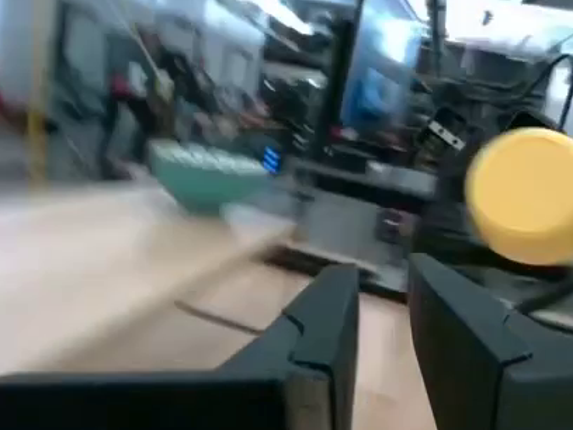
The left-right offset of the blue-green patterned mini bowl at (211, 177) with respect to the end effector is 13.5 cm left.
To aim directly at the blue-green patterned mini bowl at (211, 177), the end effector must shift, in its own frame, down.
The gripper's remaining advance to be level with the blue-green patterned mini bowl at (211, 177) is 33.3 cm.
